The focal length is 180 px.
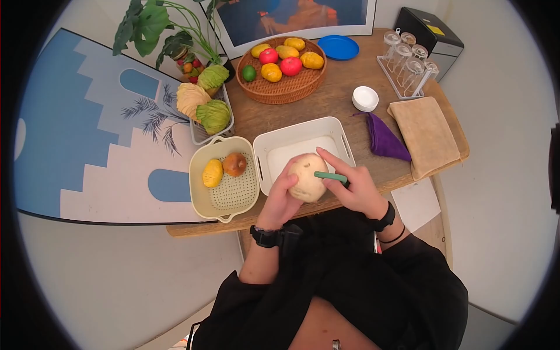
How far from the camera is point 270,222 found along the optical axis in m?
0.33

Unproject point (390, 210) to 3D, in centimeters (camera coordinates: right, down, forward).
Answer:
(19.4, 8.0, 30.5)

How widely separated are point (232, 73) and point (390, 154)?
68.2cm

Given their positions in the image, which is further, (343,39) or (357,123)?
(343,39)

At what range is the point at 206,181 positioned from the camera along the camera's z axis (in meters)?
0.52

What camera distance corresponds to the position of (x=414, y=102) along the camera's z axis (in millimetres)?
523

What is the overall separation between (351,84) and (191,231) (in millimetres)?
800

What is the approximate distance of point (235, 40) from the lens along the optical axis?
61.4 centimetres

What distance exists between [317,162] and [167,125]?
1.603 ft

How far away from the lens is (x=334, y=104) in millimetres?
588

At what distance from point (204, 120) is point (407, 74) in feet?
2.32

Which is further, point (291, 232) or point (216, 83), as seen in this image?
point (216, 83)

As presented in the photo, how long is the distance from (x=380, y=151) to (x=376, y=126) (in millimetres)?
83

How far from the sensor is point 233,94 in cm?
65.5

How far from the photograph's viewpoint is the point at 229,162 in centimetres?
50.2

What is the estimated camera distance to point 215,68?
0.49 metres

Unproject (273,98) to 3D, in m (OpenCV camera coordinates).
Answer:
(-0.057, -0.242, 0.573)

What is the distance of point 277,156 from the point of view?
1.848 ft

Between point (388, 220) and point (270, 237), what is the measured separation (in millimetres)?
232

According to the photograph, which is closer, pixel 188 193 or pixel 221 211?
pixel 188 193

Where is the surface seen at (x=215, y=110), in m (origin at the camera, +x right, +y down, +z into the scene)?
(-0.206, -0.163, 0.447)

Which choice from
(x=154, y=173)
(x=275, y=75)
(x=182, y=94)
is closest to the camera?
(x=154, y=173)

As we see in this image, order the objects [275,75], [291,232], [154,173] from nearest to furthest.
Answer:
[291,232], [154,173], [275,75]
